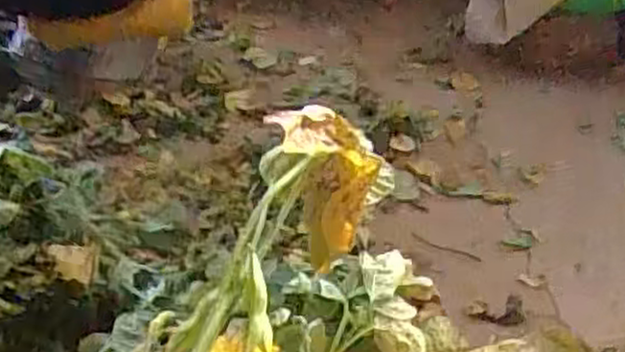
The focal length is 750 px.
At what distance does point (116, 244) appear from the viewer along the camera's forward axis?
110.4 centimetres

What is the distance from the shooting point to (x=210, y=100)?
1679 mm

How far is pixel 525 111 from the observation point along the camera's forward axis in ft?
4.988

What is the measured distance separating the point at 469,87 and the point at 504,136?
252 millimetres

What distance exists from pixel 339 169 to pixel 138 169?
3.028 ft

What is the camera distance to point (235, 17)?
2330 millimetres

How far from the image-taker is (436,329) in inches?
30.04

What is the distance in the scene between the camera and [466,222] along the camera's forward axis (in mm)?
1246

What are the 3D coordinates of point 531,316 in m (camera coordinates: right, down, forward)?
(0.315, 0.203, 1.066)

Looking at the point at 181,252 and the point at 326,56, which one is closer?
the point at 181,252

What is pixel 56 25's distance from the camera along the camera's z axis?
1.737m

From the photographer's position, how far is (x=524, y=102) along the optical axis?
157.9 centimetres

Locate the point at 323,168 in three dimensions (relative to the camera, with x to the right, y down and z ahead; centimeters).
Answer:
(0.9, -0.6, 58.4)

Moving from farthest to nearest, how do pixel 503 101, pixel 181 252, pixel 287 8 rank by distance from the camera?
1. pixel 287 8
2. pixel 503 101
3. pixel 181 252

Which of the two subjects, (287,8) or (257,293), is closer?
(257,293)

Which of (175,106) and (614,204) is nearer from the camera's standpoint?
(614,204)

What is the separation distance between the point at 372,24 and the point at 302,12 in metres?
0.301

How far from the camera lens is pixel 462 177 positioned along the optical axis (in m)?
1.370

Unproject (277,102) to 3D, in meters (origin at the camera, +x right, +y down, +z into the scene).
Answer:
(-0.075, -0.162, 1.668)

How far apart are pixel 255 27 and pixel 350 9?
365 mm

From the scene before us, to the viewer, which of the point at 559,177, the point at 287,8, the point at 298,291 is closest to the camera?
the point at 298,291

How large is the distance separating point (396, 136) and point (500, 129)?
0.675 ft

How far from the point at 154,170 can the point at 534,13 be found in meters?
0.936
